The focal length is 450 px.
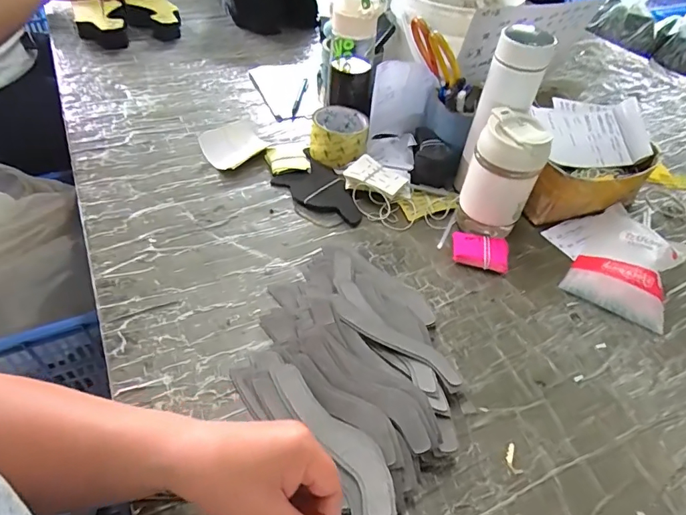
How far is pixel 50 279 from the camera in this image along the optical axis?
0.771m

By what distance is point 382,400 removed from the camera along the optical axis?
0.406 meters

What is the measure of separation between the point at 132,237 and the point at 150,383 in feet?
0.701

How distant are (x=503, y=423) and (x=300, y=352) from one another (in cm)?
20.9

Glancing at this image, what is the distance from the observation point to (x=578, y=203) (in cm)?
61.8

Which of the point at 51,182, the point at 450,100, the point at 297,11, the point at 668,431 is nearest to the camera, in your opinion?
the point at 668,431

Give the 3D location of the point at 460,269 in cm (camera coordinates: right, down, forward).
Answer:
(14.9, 1.5, 57.4)

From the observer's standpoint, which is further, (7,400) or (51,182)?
(51,182)

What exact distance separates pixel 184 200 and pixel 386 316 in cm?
33.1

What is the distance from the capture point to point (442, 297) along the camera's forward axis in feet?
1.769

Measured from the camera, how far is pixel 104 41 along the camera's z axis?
99.3 centimetres

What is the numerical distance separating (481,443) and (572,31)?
2.299ft

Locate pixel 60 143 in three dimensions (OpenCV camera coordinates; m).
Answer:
(-0.636, -0.257, 1.018)

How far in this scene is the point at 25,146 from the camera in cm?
101.8

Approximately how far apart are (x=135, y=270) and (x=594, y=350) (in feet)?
1.747

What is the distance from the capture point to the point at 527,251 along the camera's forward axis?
610mm

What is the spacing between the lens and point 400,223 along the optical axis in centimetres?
62.4

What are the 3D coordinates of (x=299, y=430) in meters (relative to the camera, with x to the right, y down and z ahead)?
(-0.029, 0.115, 0.301)

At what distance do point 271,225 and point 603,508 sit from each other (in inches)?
18.32

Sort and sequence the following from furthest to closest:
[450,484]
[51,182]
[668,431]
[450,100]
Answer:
[51,182], [450,100], [668,431], [450,484]

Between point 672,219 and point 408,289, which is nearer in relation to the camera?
point 408,289

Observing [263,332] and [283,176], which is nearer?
[263,332]

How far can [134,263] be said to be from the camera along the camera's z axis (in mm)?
538
